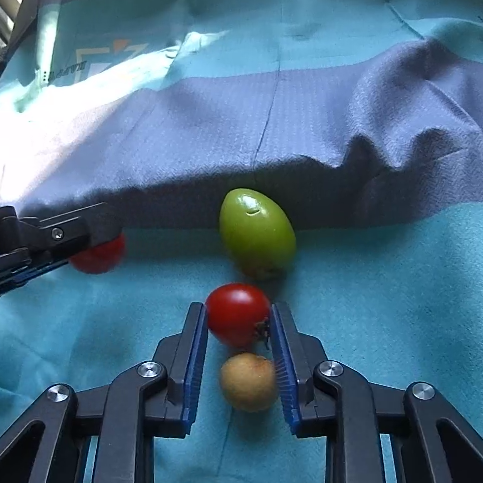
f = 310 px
- Could you tell me how long the green fruit @ (258, 235) is in the real world? (Unit: inches) Roughly is fine.
= 2
- Wider than 2.9 inches? I mean the green fruit @ (258, 235). Reply YES or NO.
= NO
- Which is the more faraway one, the green fruit @ (258, 235) or the brown fruit @ (246, 375)?
= green fruit
- How far away from the viewer does the small cherry tomato @ (235, 307) sit? (Unit: inches) Roughly is fine.
= 5
- Any idea how far the green fruit @ (258, 235) is from the brown fruit @ (246, 375)? (Unit: inches) Roughly is fine.
= 2
